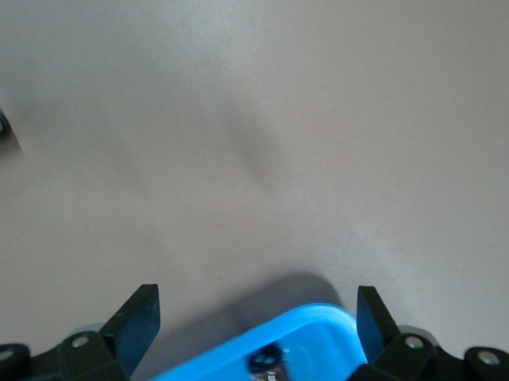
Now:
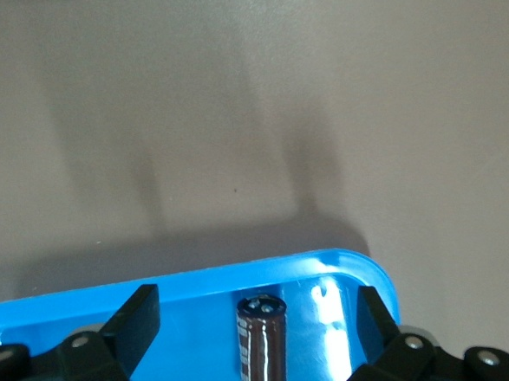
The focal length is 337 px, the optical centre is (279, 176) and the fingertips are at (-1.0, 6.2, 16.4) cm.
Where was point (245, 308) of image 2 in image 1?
[253, 365]
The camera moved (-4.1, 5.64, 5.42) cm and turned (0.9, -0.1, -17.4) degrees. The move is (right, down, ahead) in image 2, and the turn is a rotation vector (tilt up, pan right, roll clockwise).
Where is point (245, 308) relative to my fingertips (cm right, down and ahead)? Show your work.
In image 1: (253, 365)
Lens distortion: small
With the camera's turn undone = (253, 365) rotated by (-0.9, 0.1, 17.4) degrees = (197, 355)
Parallax in x = 197 - 245 = -48 px
Pixels from centre = 197 - 279 = -82 px
Depth = (focal length * move right - pixels from centre * move ahead) / parallax = (337 * (-4.1) - (-82) * 5.42) / (-48) = (-1381.7 - (-444.44)) / (-48) = -937.26 / (-48) = 19.5 cm
Right of the camera = (x - centre x) * depth / focal length = (245 - 279) * 19.5 / 337 = -2.0 cm
Down from the camera = (y - centre y) * depth / focal length = (308 - 176) * 19.5 / 337 = 7.6 cm
Offset = (right, down, depth) - fingertips = (-2.0, 7.6, 19.5) - (-1.0, 6.2, 16.4) = (-1.0, 1.4, 3.1) cm
Is that point where the fingertips would close? no
